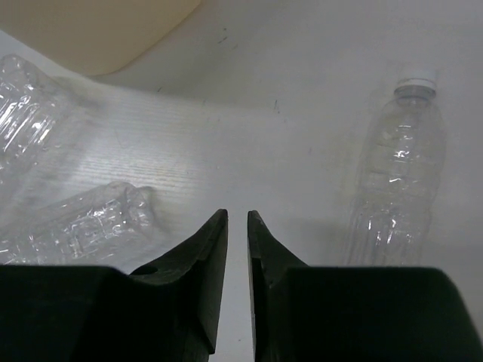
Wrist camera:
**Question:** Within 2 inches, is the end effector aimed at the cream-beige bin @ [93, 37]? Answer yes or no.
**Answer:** no

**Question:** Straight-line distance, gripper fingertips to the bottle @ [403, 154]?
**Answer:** ~20.9 centimeters

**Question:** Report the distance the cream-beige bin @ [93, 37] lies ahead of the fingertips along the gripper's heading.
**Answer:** ~15.6 centimeters

